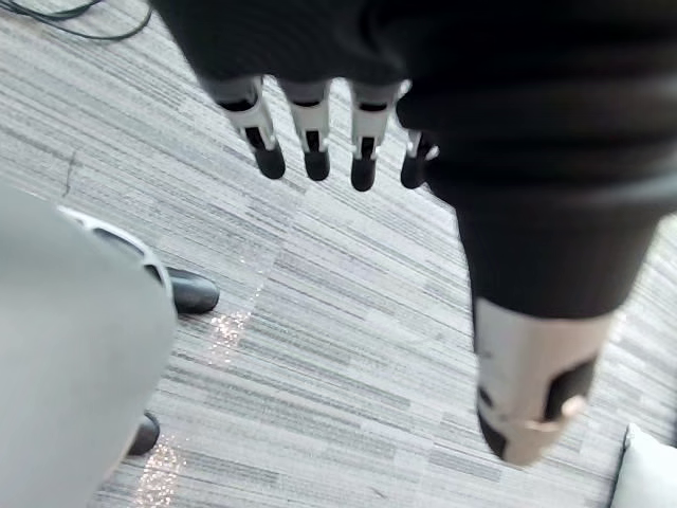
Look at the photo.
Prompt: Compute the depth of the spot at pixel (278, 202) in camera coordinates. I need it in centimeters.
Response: 60.0 centimeters

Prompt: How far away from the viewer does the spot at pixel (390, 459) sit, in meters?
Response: 0.634 meters

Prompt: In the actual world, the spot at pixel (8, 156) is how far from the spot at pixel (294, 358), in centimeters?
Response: 54.5 centimeters

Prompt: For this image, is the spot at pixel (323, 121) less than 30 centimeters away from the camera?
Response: Yes

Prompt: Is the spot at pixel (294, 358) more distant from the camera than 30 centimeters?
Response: Yes

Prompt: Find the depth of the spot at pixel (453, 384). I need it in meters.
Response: 0.686 meters

